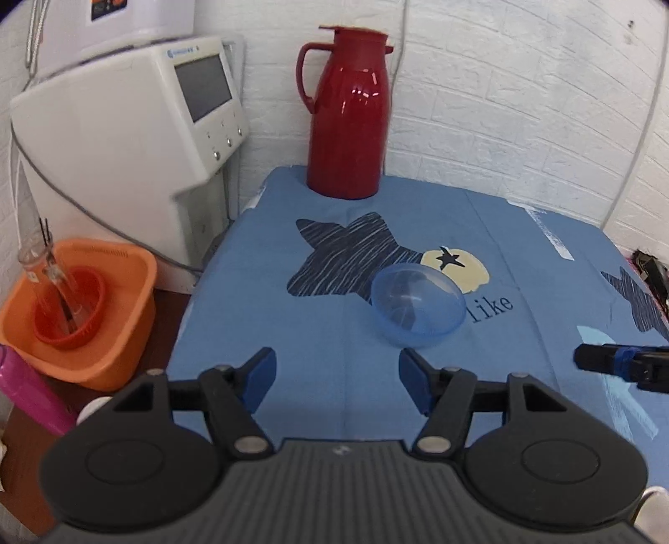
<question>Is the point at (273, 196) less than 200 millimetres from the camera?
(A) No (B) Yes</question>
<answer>(A)</answer>
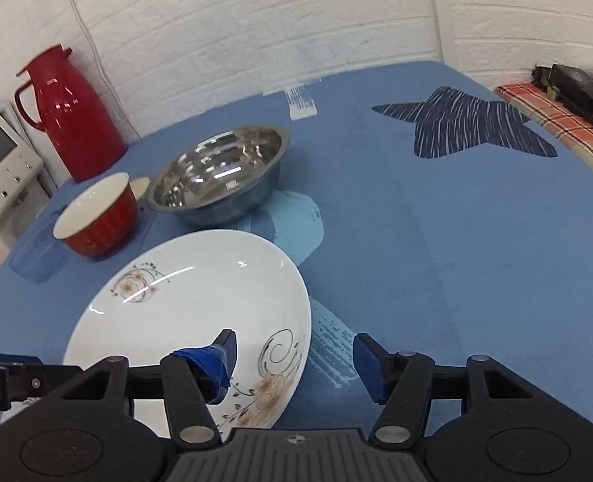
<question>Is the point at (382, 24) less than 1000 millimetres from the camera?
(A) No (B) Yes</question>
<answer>(B)</answer>
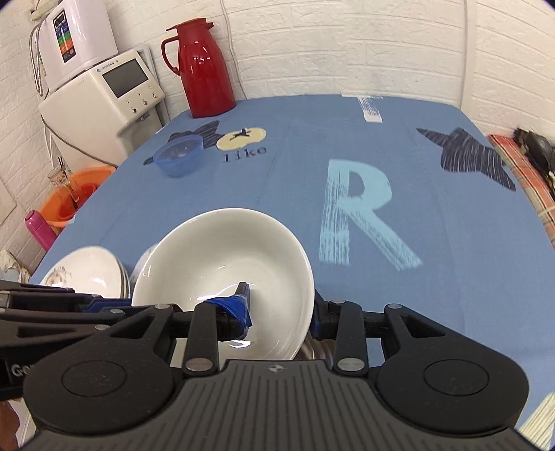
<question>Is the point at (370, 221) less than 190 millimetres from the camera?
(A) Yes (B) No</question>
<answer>(B)</answer>
